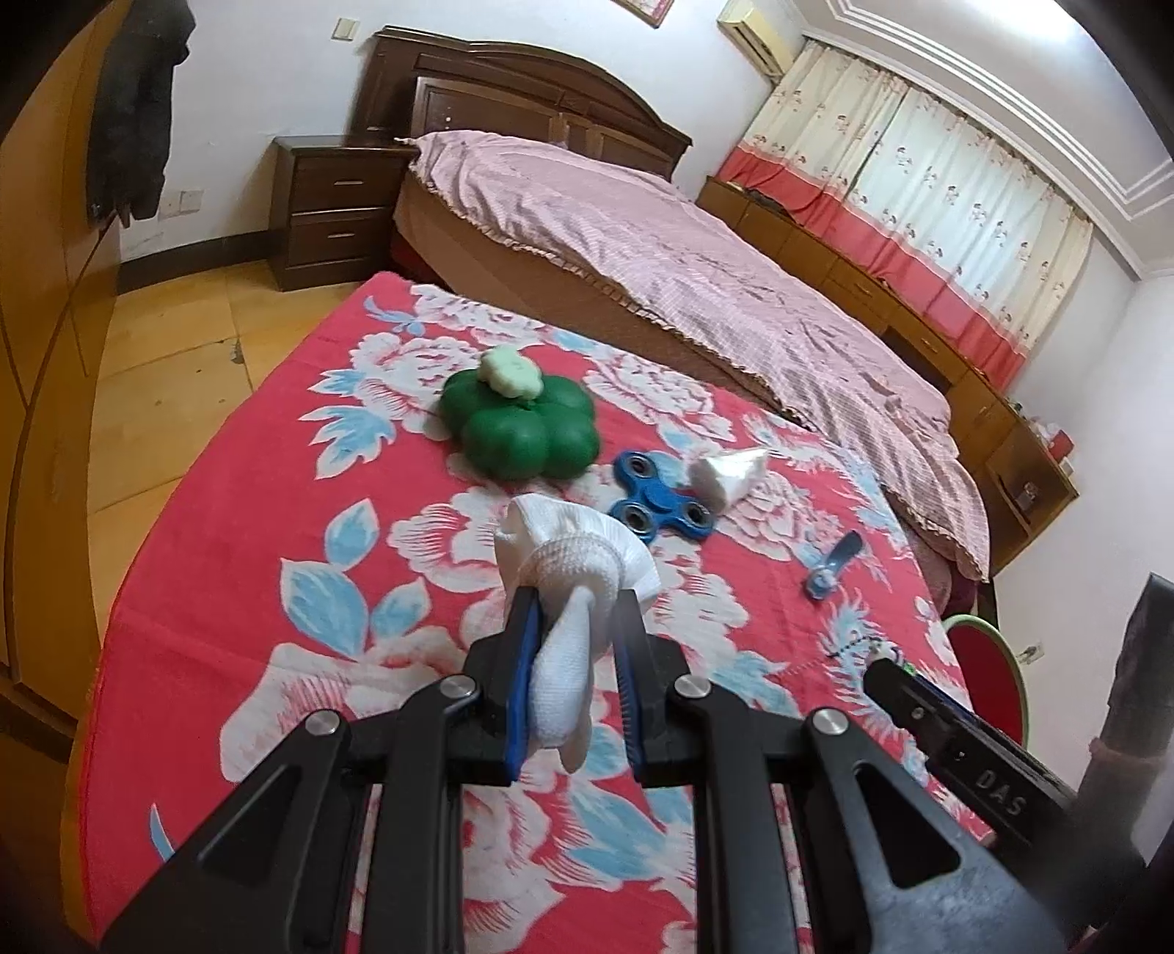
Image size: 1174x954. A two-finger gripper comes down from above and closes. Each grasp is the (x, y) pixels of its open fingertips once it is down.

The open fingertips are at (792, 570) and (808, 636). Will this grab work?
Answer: No

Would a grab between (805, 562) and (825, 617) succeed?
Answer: Yes

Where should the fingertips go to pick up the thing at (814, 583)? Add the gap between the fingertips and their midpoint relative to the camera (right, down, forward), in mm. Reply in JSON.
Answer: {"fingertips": [[797, 564], [831, 612]], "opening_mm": 42, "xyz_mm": [154, 68, 266]}

